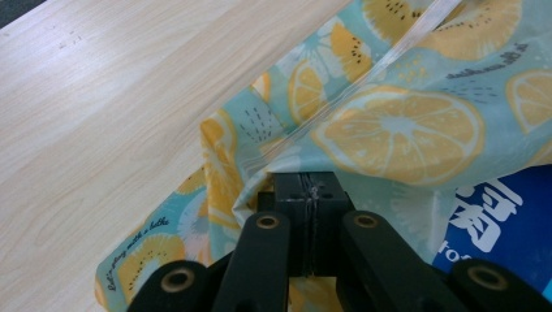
pixel (181, 44) vs pixel (366, 51) depth delta: 1.5 inches
real distance pixel (457, 116) to pixel (171, 21): 8.8 inches
depth at pixel (171, 21): 9.1 inches
pixel (441, 105) range from camera: 4.0 inches
estimated 3D distance, pixel (366, 51) to pixel (431, 128): 4.2 inches
